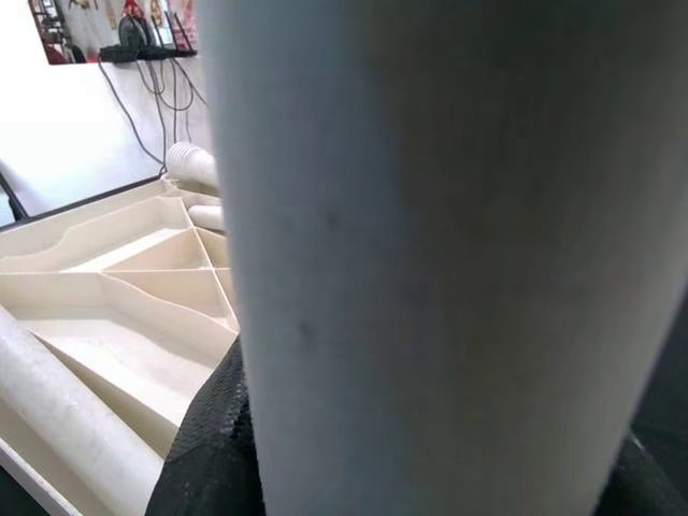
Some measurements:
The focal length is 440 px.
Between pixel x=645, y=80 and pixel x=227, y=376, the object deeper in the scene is pixel x=227, y=376.
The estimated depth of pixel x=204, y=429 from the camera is 2.5 in.
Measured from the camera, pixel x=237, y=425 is 2.5 in away.
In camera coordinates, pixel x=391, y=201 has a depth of 1.9 in.
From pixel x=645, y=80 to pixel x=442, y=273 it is 1.1 in.
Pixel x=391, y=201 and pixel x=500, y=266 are 0.5 in apart.
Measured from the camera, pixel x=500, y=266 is 1.9 in away.
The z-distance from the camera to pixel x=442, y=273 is 1.9 in.
